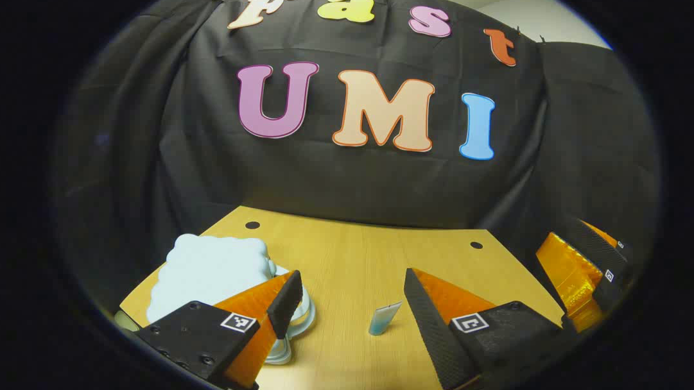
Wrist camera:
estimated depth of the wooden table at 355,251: 60.2 centimeters
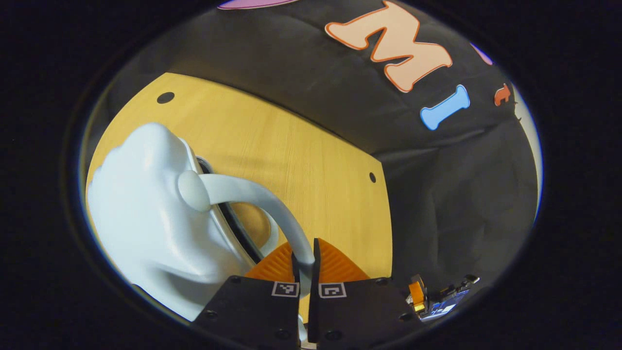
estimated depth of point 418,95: 32.7 centimeters
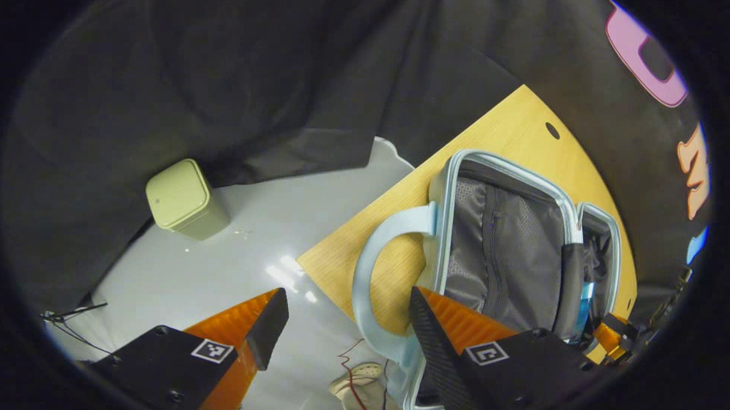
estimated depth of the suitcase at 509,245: 22.1 centimeters
